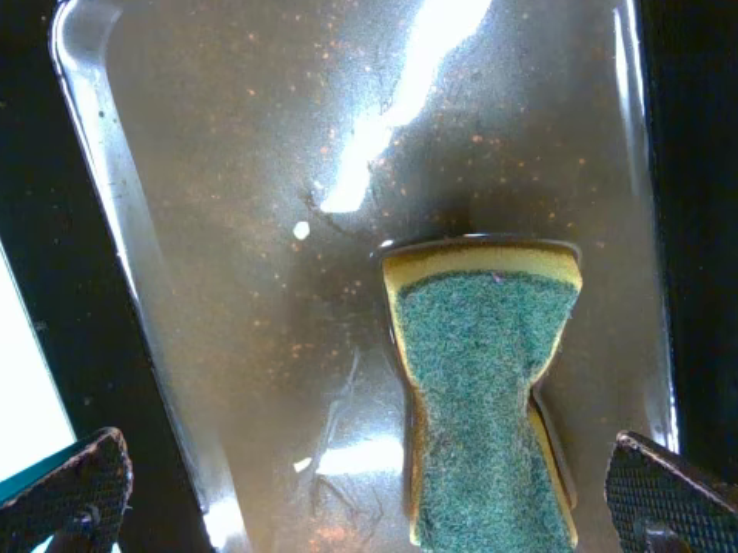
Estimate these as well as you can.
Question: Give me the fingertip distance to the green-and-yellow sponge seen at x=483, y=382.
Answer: Straight-line range from the fingertips to the green-and-yellow sponge seen at x=483, y=382: 63 millimeters.

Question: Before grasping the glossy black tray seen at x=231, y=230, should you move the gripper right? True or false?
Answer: False.

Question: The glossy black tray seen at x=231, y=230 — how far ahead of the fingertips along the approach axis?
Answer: The forward offset of the glossy black tray seen at x=231, y=230 from the gripper's fingertips along the approach axis is 83 millimeters.

